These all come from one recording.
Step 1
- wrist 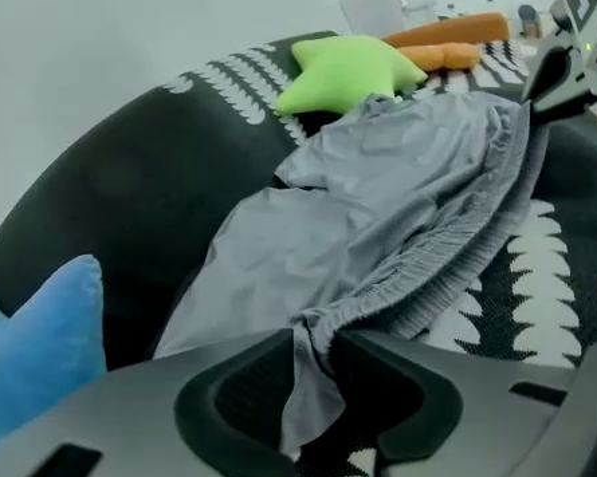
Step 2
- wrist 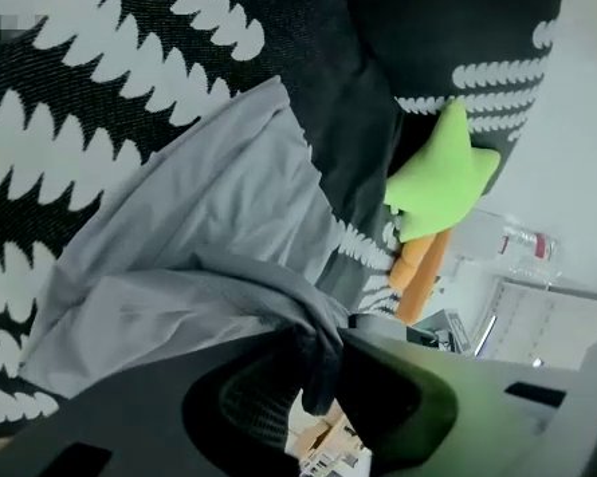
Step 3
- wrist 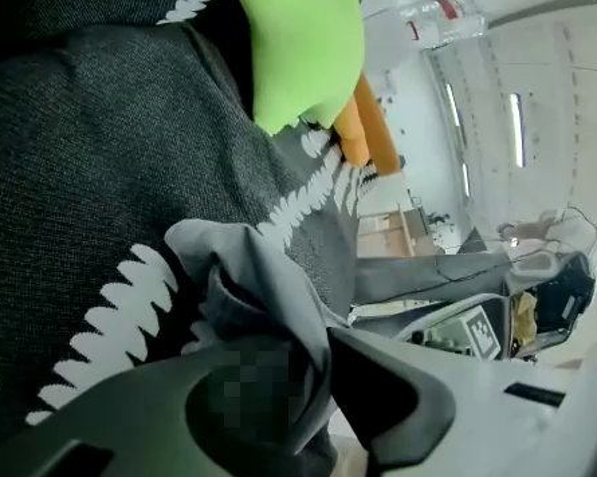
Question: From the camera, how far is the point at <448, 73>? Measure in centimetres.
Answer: 304.6 cm.

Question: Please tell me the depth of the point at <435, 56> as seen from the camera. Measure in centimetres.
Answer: 308.7 cm.

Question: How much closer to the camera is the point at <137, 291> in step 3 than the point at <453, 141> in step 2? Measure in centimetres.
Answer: 17.8 cm.

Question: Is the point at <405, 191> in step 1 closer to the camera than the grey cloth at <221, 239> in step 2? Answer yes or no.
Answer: No.

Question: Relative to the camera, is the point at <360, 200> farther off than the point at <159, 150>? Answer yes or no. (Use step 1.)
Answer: No.

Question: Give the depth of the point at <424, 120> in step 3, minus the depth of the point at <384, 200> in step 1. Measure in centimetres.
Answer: 374.5 cm.

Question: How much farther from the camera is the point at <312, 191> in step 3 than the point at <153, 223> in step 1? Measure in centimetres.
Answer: 8.5 cm.

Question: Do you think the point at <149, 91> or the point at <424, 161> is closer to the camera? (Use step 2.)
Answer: The point at <149, 91>.

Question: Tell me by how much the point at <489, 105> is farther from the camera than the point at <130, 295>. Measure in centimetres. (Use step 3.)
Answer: 229.6 cm.

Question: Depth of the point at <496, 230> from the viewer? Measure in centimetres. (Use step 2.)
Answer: 83.7 cm.

